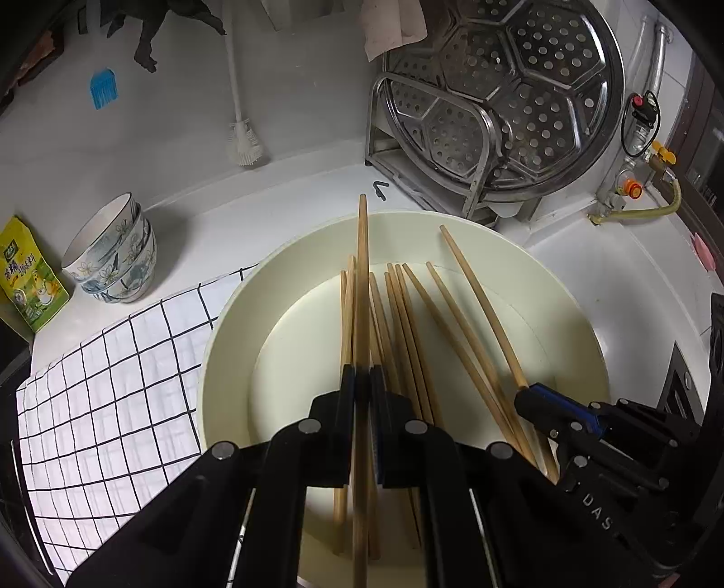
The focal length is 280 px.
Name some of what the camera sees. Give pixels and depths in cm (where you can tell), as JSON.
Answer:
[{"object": "yellow pouch", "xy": [27, 281]}, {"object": "white desk", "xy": [281, 189], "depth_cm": 36.6}, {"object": "perforated steel steamer tray", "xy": [520, 90], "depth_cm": 16.4}, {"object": "large cream basin", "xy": [584, 326], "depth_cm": 17.3}, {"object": "checked cloth", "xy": [112, 397]}]

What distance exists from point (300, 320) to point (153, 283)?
0.212m

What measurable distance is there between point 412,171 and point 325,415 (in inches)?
14.48

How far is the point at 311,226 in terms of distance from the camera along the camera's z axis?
0.326 metres

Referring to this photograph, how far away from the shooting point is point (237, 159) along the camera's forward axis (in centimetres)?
30.2

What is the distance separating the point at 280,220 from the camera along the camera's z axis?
0.330m

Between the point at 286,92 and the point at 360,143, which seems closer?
the point at 286,92

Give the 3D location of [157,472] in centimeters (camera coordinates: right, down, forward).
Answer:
(-17.8, 14.8, 15.8)

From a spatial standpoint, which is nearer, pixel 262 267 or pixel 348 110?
pixel 262 267

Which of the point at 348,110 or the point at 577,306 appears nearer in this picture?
the point at 577,306

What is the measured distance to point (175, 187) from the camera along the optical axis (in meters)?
0.289

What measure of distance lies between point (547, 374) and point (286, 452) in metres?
0.235

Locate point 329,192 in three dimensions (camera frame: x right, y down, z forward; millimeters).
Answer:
(-45, -155, 366)

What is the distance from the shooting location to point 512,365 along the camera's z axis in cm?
15.4

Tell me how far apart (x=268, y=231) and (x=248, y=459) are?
0.969 feet

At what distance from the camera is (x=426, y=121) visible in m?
0.274

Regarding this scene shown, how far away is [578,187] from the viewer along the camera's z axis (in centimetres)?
32.0

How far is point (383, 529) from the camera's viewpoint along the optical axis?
138mm
